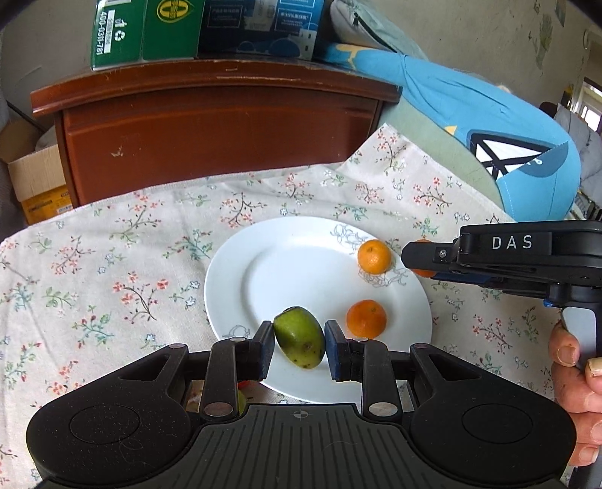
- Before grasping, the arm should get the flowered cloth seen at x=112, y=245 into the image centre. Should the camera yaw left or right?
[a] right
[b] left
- [b]
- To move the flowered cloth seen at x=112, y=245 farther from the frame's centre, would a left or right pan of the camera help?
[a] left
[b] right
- [b]
